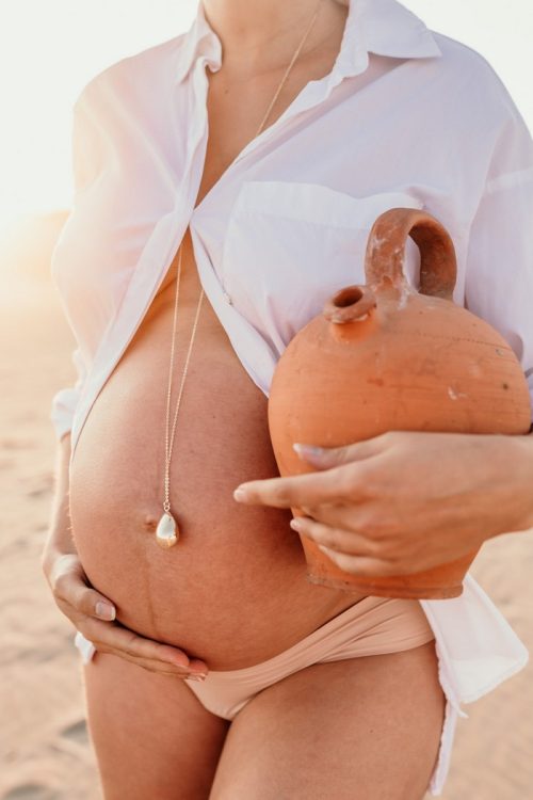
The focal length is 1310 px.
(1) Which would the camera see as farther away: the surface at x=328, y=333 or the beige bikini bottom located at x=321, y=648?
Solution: beige bikini bottom located at x=321, y=648
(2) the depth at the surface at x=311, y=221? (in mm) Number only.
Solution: 1135
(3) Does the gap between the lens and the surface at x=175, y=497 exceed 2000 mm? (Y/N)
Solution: N
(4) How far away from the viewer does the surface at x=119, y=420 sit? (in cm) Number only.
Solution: 117.4
